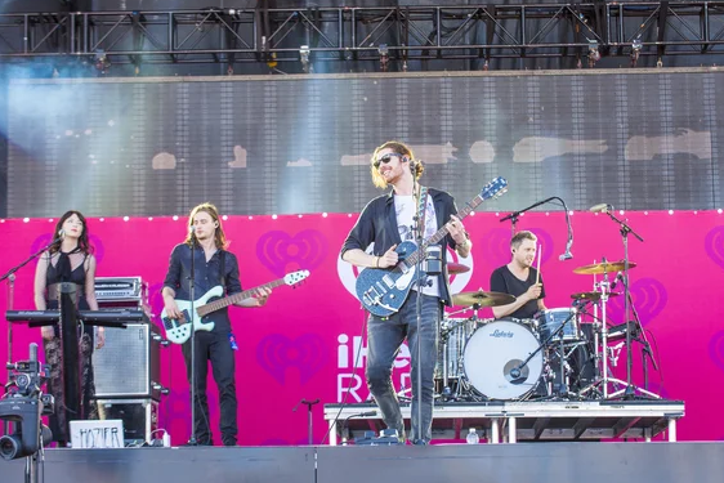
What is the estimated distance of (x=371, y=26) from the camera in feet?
38.1

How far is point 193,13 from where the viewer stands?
37.7 feet

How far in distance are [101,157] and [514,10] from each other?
437 centimetres

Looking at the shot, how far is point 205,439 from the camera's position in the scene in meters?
8.25

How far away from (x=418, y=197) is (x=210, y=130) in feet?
18.4

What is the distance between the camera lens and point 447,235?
6.33m

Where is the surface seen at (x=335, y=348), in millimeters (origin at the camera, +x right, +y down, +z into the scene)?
(-219, 887, 9581)

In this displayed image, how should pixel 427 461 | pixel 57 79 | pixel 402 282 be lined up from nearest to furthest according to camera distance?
pixel 427 461
pixel 402 282
pixel 57 79

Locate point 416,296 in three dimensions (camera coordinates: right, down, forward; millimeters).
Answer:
(293, 296, 6172)

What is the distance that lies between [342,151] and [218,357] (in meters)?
3.80

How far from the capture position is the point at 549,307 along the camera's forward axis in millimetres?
9709

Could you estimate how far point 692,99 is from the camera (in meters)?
11.4

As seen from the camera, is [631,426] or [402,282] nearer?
[402,282]

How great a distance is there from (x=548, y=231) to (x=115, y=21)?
4911mm

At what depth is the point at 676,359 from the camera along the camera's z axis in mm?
9450

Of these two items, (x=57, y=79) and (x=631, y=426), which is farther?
(x=57, y=79)

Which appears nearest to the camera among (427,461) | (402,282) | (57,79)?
(427,461)

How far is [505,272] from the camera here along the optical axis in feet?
30.5

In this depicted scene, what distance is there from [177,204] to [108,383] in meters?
3.00

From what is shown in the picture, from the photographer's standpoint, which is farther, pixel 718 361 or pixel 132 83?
pixel 132 83

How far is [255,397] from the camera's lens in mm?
9537

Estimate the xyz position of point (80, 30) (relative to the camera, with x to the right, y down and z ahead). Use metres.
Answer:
(-2.79, -2.10, 11.47)

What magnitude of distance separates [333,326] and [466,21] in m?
3.56
